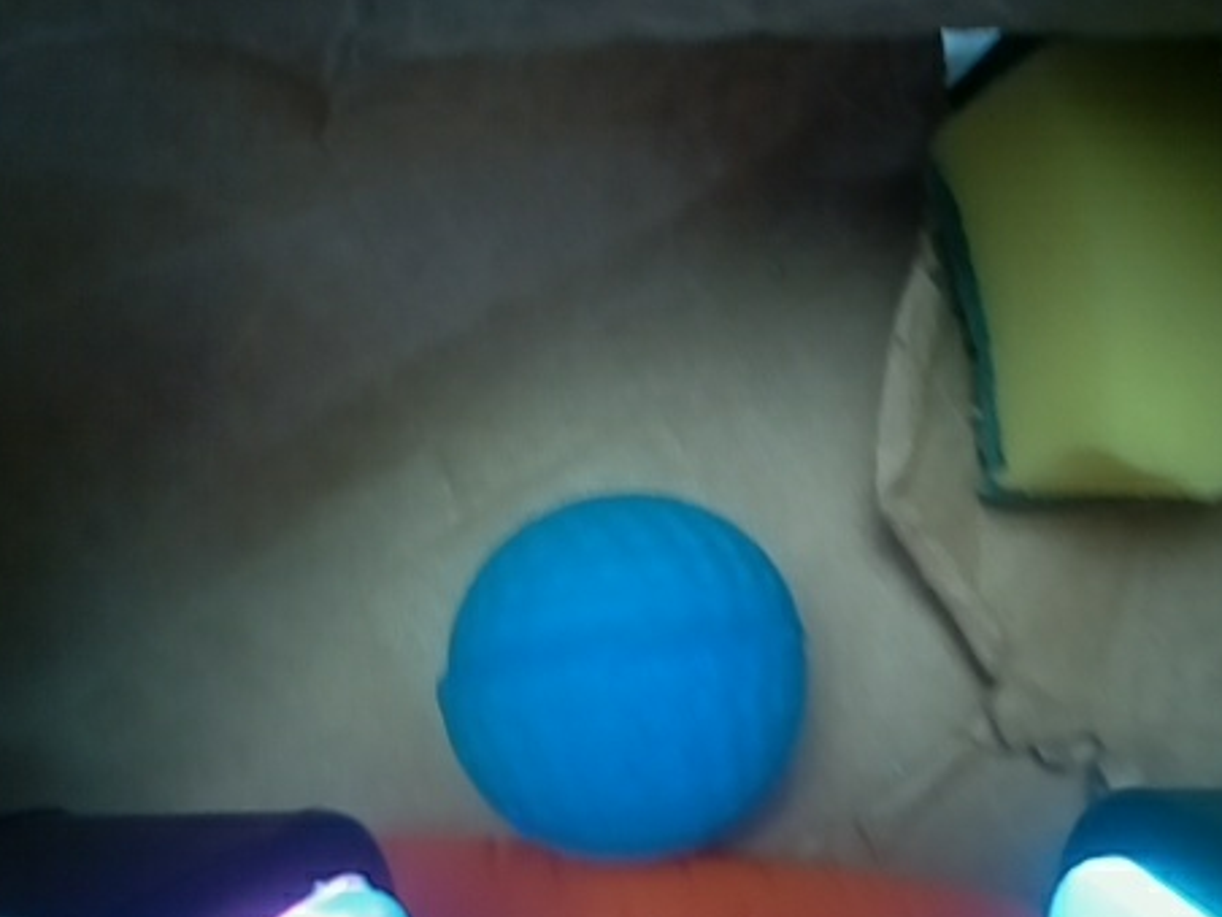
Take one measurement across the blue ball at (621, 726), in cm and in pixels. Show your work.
True span ≈ 3.8 cm
Opposite edges: (621, 496), (621, 856)
Span in pixels = 856 − 496 = 360 px
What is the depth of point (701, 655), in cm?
8.7
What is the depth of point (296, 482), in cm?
11.5
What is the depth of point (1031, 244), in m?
0.10
